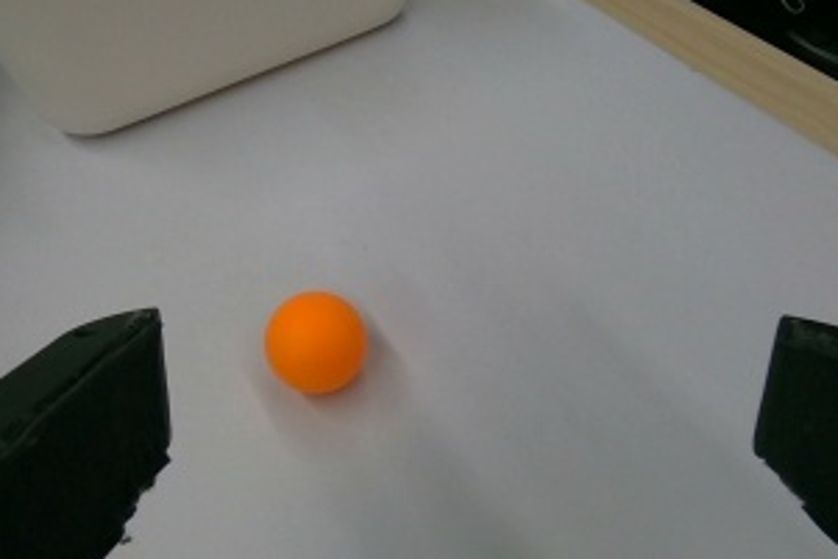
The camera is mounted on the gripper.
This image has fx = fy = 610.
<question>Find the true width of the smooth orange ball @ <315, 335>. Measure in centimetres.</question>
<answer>3.8</answer>
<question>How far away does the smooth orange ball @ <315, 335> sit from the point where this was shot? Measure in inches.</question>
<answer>8.8</answer>
